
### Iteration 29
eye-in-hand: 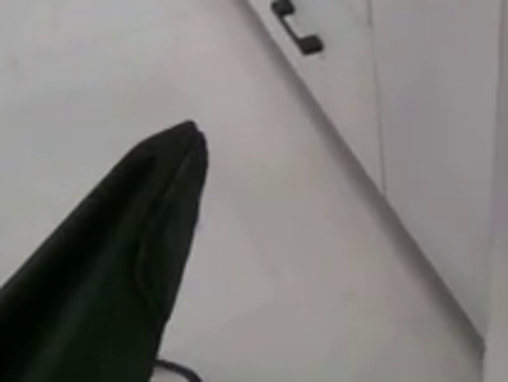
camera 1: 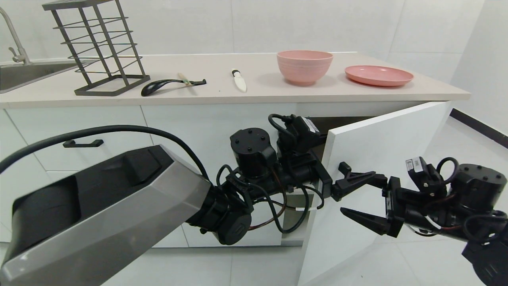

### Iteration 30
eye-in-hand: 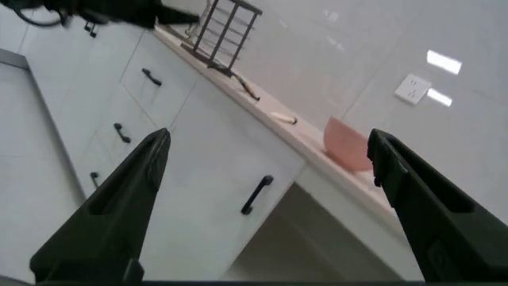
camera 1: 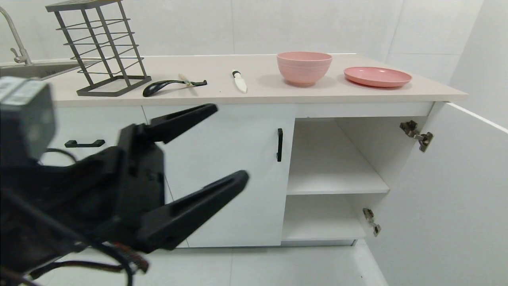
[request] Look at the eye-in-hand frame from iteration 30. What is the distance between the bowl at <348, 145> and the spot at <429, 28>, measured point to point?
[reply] 68.9 cm.
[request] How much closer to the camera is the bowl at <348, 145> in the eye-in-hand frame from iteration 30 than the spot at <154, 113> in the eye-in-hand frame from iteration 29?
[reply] 65.6 cm.
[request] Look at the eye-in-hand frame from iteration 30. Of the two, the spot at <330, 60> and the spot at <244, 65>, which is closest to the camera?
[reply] The spot at <330, 60>.
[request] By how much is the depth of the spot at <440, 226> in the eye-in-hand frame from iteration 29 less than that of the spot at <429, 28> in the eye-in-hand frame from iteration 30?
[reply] 17.6 cm.
